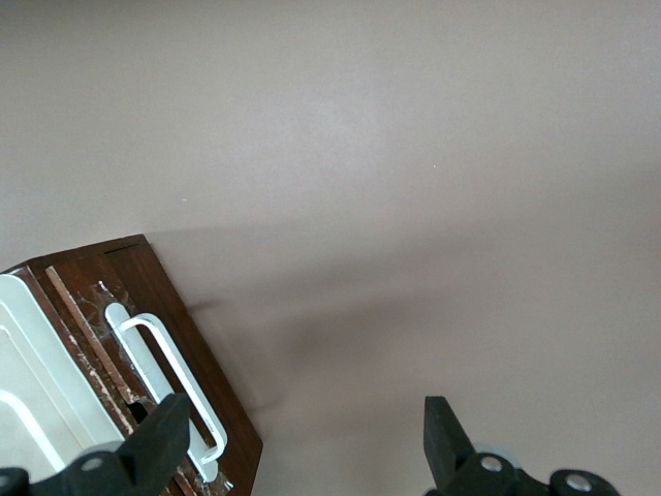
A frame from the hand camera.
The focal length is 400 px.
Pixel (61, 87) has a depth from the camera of 50.3 cm.
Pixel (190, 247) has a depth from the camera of 54.4 cm.
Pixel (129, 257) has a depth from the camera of 47.8 cm.
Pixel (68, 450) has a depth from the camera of 36.0 cm.
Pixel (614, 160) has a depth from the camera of 53.1 cm.
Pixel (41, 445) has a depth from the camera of 35.8 cm.
